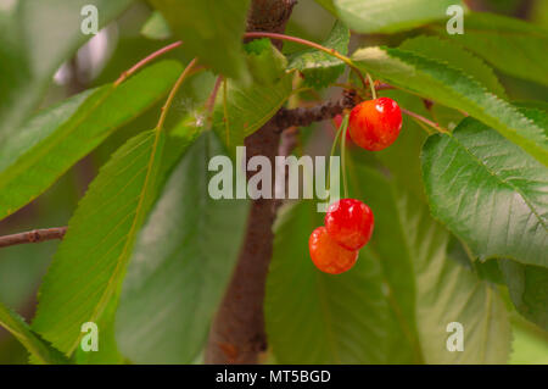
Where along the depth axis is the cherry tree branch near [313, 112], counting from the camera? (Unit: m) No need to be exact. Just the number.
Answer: 0.40
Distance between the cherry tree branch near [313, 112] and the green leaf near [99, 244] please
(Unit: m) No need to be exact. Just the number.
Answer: 0.11
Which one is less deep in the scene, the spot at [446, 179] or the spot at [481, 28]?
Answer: spot at [446, 179]
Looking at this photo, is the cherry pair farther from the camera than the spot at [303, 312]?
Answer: no
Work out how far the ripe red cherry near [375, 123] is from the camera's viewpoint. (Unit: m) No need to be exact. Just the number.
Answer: 0.34
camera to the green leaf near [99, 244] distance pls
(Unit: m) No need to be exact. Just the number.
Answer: 0.36
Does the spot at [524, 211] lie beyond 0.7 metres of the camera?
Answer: no
